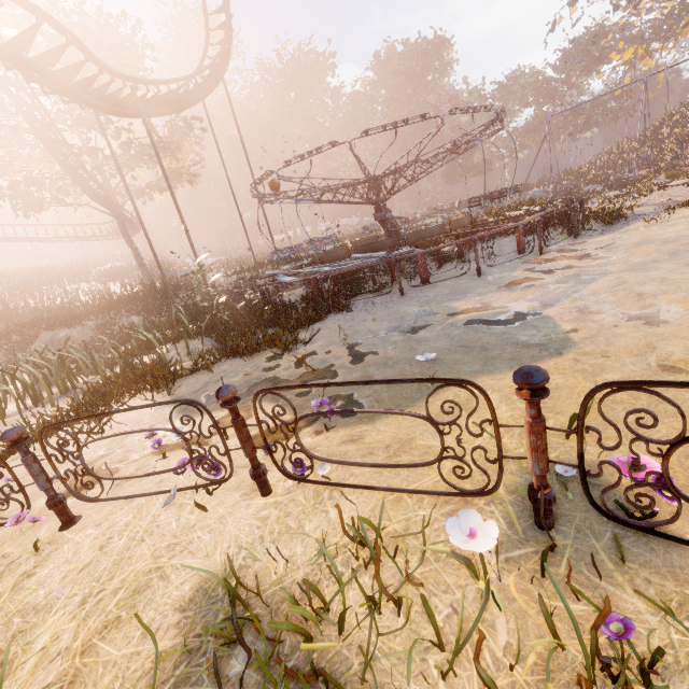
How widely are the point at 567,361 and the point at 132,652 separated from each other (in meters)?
4.30

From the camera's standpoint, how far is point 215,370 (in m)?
6.65

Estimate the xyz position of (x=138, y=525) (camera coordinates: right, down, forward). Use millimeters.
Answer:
(-1726, 1519, 2885)

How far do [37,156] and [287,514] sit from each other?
28.6 m

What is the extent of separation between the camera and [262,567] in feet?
7.20

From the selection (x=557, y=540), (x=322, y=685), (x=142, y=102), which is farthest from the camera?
(x=142, y=102)

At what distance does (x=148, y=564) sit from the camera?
97.8 inches

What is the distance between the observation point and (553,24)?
95.6 feet

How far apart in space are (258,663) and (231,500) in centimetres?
141

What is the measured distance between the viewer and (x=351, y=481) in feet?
8.91

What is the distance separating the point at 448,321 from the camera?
5.89 metres

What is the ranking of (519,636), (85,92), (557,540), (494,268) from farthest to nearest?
1. (85,92)
2. (494,268)
3. (557,540)
4. (519,636)

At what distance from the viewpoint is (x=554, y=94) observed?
2104 inches

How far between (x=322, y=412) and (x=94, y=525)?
249 cm

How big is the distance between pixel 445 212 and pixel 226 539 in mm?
38201

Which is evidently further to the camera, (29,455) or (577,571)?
(29,455)

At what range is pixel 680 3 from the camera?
35531mm

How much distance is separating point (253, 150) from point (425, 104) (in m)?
32.2

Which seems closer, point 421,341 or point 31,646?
point 31,646

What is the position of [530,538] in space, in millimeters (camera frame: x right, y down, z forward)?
(1035, 1083, 1920)

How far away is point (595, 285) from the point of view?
223 inches

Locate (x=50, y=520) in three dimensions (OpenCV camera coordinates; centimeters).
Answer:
(-287, 172, 336)

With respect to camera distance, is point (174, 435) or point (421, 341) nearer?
point (174, 435)
